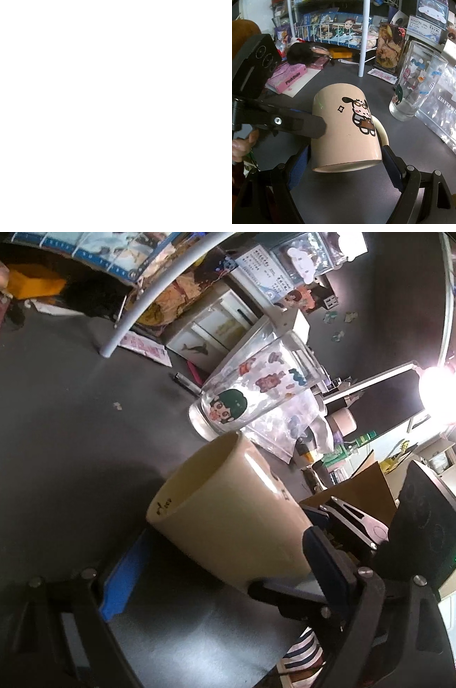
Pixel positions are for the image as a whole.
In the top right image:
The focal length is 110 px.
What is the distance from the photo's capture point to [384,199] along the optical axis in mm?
106

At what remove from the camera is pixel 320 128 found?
8.5cm

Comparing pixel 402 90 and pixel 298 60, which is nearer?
pixel 402 90

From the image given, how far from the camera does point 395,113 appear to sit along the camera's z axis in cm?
18.6

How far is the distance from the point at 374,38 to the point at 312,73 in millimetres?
201

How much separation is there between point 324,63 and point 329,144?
27.6 centimetres

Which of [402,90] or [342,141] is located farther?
[402,90]

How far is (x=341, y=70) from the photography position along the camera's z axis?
0.956 ft

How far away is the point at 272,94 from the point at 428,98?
380mm

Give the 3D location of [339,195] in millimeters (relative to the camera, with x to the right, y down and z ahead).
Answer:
(-7, 116, 114)

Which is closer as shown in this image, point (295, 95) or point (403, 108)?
point (403, 108)

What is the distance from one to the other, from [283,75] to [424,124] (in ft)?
1.18

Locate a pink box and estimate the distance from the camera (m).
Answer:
(288,79), 0.236 m

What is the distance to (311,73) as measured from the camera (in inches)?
11.20

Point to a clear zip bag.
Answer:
(451,112)

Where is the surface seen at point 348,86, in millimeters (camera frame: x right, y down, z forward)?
(5, -31, 126)

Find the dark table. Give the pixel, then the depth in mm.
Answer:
[405,138], 166 mm

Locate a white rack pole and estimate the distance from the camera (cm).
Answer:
(363, 43), 19.6 cm

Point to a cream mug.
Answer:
(347, 130)

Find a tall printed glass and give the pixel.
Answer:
(414, 90)

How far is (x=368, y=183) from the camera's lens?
0.406 ft

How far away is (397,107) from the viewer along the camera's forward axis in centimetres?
17.3

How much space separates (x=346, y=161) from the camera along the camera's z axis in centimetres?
7.5
